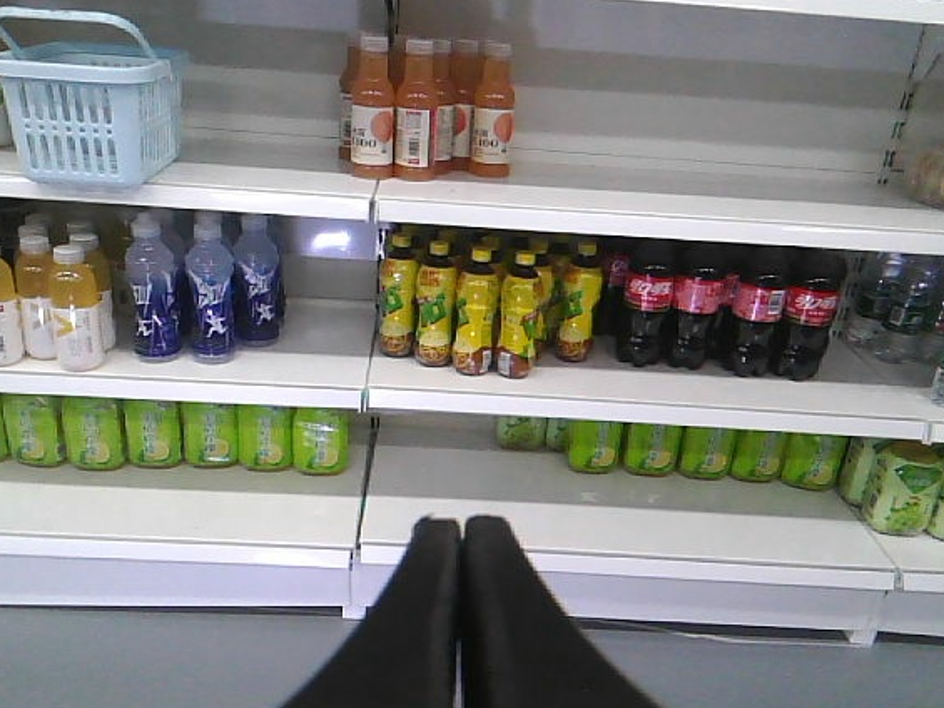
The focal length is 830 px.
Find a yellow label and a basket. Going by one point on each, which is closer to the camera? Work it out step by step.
Yellow label: at (436, 281), depth: about 119.1 cm
Basket: at (96, 121), depth: about 105.8 cm
Comparison: 105.8 < 119.1
Answer: basket
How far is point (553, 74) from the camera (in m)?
1.317
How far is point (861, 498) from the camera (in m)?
1.412
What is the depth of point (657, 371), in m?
1.278
